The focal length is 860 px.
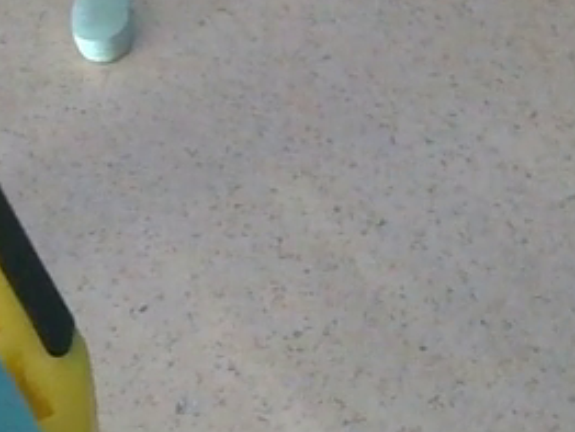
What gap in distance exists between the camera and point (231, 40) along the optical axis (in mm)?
595

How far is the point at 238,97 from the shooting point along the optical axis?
22.15 inches

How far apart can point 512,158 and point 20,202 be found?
0.293 m

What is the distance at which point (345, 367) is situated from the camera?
0.445 m

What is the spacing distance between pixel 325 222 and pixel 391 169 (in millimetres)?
54

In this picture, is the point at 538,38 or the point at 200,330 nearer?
the point at 200,330

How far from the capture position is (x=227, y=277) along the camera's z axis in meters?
0.480

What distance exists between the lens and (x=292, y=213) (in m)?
0.504

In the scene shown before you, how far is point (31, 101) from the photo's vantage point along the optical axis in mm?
572

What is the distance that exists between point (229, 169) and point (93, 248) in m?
0.096

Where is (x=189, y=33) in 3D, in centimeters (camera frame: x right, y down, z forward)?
(-6.9, -12.8, 60.3)

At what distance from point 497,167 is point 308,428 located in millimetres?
193

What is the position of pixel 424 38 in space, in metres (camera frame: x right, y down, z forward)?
(0.087, -0.116, 0.585)

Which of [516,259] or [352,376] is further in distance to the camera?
[516,259]

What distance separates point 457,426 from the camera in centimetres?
42.4

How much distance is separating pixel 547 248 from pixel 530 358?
6.8 cm

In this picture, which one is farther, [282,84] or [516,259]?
[282,84]

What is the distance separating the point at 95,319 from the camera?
1.532ft

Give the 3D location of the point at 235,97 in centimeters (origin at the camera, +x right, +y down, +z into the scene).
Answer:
(-3.5, -7.7, 56.2)

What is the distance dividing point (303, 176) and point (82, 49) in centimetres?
18.9

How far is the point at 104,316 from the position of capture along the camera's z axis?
468 millimetres

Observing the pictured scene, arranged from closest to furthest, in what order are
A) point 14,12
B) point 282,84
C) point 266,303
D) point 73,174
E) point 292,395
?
1. point 292,395
2. point 266,303
3. point 73,174
4. point 282,84
5. point 14,12

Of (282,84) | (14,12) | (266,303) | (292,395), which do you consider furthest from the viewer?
(14,12)
